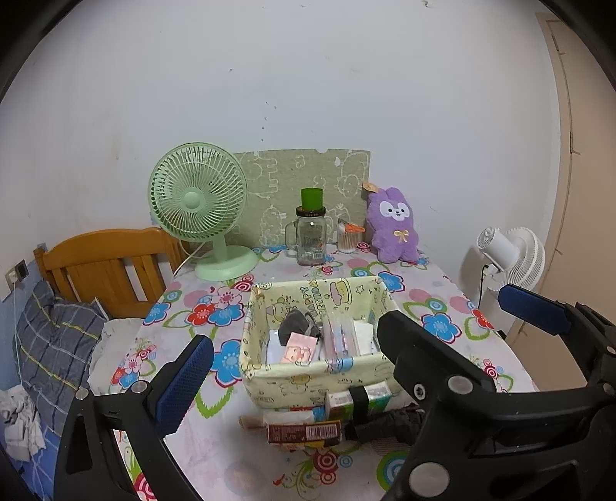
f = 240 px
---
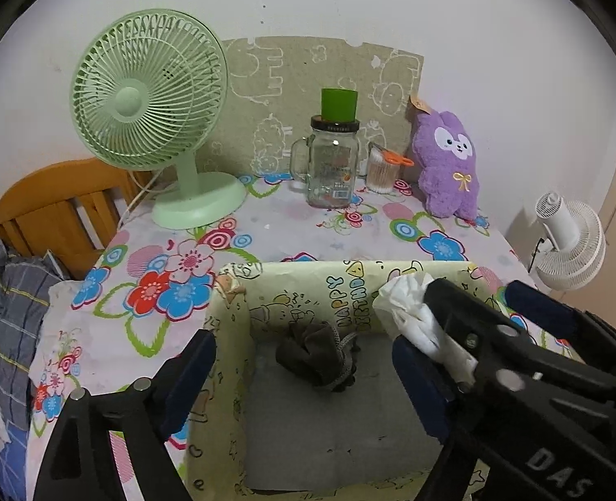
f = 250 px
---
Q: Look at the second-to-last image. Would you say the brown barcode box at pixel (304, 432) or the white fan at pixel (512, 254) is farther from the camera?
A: the white fan
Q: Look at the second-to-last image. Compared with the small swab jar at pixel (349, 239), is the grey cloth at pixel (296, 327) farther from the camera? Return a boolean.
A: false
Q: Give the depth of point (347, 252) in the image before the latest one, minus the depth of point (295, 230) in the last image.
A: 30.2 centimetres
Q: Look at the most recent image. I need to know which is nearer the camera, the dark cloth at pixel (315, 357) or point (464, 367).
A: point (464, 367)
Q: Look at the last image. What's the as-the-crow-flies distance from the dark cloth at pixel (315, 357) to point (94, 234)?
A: 73.7 centimetres
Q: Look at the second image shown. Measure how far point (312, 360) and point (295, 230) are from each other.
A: 23.1 centimetres
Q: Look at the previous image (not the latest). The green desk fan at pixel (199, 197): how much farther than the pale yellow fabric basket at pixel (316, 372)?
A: 18.2 centimetres
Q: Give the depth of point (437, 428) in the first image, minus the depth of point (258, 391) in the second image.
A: -14.2 centimetres
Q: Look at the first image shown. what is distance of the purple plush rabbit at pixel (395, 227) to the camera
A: 59.0 centimetres
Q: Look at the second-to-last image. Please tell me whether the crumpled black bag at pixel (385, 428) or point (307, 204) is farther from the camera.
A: point (307, 204)
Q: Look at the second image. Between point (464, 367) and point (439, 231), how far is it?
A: 35.4 centimetres
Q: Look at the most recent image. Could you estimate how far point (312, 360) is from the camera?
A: 15.3 centimetres
